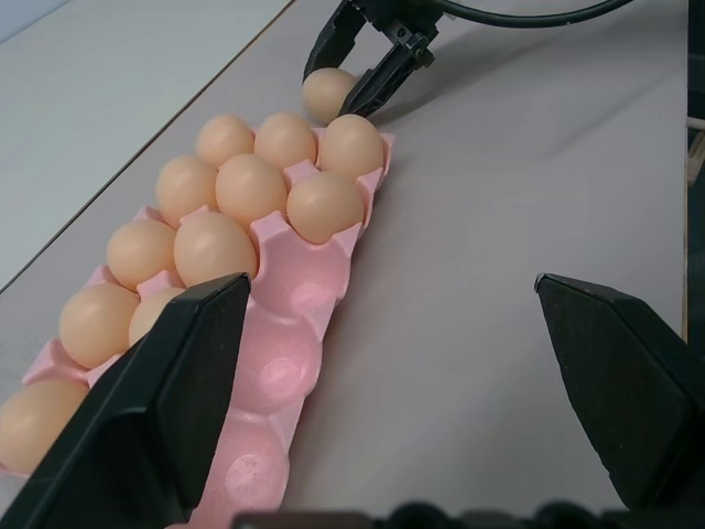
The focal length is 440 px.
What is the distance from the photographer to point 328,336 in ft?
0.703

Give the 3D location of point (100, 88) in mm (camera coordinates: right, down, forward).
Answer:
(-253, -179, 430)

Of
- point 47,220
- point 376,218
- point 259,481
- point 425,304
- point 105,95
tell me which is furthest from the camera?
point 105,95

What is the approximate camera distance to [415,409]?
0.183 m

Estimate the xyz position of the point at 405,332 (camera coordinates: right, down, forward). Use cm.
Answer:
(2.5, 3.1, 20.7)

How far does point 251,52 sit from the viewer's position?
417 mm

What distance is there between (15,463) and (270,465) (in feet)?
0.327

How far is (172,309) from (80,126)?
40.6 cm

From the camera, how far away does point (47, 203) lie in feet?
1.061

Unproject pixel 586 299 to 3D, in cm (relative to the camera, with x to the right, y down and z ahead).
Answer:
(4.5, 0.6, 8.3)

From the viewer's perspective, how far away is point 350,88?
29.6cm

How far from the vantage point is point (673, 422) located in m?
0.061

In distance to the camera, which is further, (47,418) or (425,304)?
(425,304)

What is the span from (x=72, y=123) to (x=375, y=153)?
319 millimetres

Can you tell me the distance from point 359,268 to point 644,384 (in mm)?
176

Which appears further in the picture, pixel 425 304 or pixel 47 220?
pixel 47 220

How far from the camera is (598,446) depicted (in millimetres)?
81

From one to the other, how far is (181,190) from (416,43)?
0.166 meters

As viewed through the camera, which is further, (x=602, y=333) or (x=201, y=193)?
(x=201, y=193)

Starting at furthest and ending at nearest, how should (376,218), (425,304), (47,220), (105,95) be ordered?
(105,95) > (47,220) > (376,218) > (425,304)

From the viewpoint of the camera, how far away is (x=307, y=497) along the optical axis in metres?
0.171

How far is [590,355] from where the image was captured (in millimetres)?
82

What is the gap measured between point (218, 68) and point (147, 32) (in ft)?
0.554
